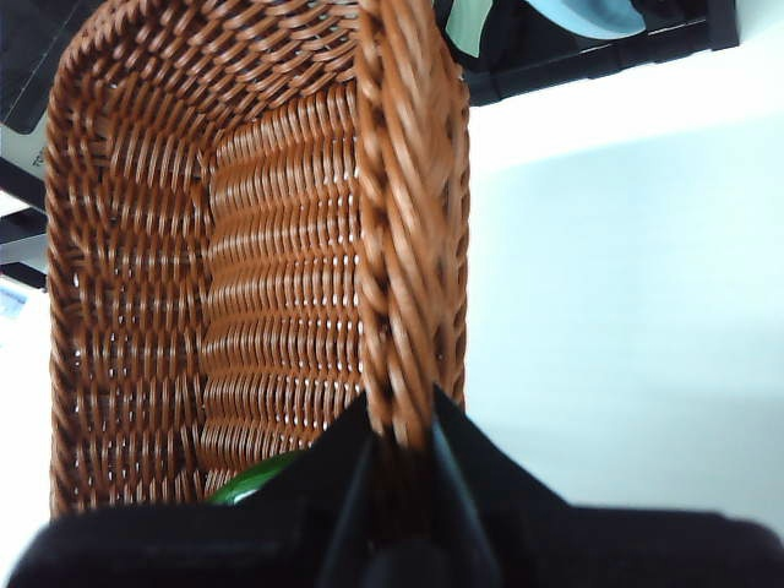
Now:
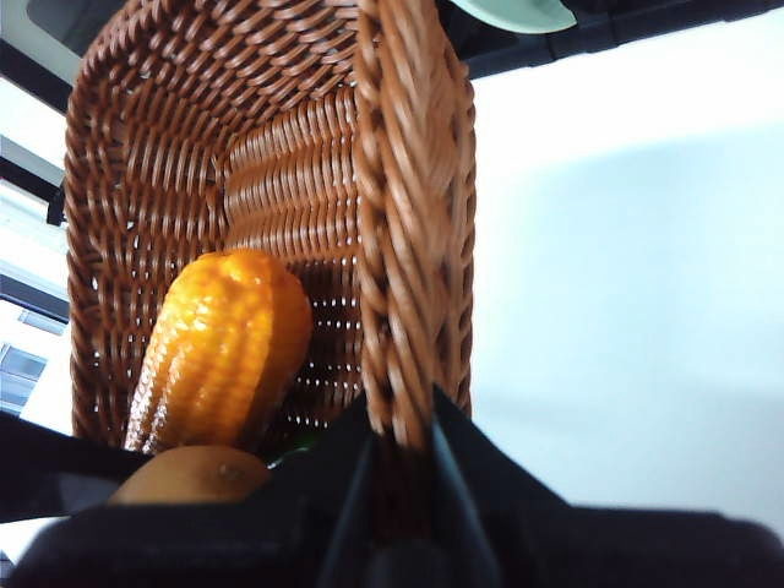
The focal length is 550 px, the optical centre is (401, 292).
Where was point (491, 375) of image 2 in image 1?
hidden
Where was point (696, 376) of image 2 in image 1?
[570, 403]
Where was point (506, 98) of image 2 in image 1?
hidden
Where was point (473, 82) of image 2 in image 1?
hidden
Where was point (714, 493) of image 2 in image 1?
hidden
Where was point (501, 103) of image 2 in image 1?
hidden
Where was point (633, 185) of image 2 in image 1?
[517, 229]
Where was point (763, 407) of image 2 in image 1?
[625, 428]
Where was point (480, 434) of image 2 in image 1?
on the gripper
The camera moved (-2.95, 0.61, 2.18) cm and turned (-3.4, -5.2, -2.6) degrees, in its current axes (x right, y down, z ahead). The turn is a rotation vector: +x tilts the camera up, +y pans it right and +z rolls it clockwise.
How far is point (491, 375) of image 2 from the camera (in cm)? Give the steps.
In image 1: hidden, so can't triangulate
Depth ≈ 35.7 cm
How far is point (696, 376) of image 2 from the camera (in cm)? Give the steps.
In image 1: (570, 403)
Lens distortion: small
Corrected for the turn = (570, 403) rotated by (3.4, 5.2, 2.6) degrees = (620, 381)
Shift in x = 620 − 696 = -76 px
Pixels from centre = 620 − 401 = 219 px
Depth = (focal length × move right − pixels from centre × move ahead) ÷ shift = (550 × (-2.95) − 219 × 2.18) ÷ (-76) = (-1622.5 − 477.42) ÷ (-76) = -2099.92 ÷ (-76) = 27.6 cm
